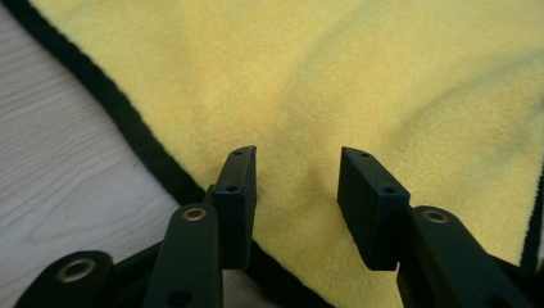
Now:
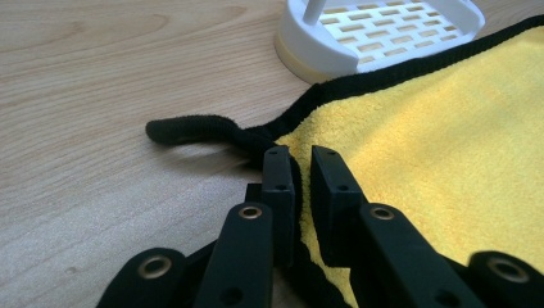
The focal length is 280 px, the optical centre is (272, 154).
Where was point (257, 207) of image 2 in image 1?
on the gripper
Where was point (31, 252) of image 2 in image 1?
out of view
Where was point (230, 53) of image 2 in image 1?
out of view
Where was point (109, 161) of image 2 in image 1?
out of view
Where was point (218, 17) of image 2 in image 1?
out of view
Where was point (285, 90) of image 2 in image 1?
out of view
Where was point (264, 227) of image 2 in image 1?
on the gripper
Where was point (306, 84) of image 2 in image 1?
out of view
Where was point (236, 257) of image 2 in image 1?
on the gripper
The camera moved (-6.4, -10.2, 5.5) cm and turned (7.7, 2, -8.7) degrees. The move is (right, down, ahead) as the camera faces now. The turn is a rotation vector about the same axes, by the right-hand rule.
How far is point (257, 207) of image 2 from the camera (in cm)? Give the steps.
Same point in image 1: it moves with the camera, so can't triangulate
Estimated depth: about 7.1 cm
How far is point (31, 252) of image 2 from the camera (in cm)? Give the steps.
Same point in image 1: out of view, so can't triangulate
Estimated depth: about 8.5 cm
